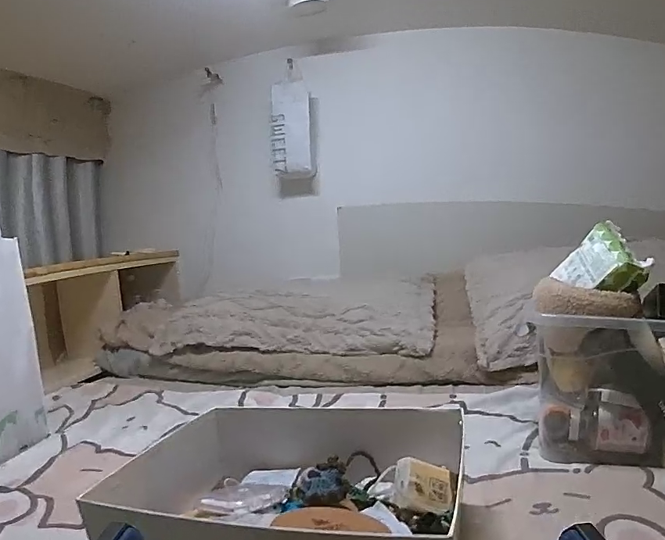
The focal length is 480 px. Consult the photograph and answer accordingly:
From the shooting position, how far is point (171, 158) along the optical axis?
1598mm

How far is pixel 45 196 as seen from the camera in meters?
1.366

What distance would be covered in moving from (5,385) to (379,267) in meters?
1.066

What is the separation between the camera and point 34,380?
0.731m

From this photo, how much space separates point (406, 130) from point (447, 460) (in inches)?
44.33

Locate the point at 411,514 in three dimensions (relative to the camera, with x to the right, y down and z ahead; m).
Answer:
(0.075, 0.227, 0.406)

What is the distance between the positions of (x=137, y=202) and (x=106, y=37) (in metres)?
0.636

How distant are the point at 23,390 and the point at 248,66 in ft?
4.011

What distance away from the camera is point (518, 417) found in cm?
73.0

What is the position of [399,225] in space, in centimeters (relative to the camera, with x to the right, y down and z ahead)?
(19.6, -13.6, 143.3)

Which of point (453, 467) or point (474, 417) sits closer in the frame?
point (453, 467)

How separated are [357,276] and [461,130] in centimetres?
55.0

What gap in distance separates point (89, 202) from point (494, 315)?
139.9cm

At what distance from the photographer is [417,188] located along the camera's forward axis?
4.667 ft

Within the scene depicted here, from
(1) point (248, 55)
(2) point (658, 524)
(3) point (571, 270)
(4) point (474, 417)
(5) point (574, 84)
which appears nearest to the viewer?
(2) point (658, 524)

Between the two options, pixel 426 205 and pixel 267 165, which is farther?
pixel 267 165

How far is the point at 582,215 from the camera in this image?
4.287 feet

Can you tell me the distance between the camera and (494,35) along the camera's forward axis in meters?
1.330

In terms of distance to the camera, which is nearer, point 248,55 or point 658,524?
point 658,524

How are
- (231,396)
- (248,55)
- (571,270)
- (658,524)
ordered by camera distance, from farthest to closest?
1. (248,55)
2. (231,396)
3. (571,270)
4. (658,524)

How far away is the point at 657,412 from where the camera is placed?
19.71 inches

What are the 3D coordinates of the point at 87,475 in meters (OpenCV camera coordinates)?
(-0.374, 0.285, 0.607)

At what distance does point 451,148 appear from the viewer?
54.74 inches
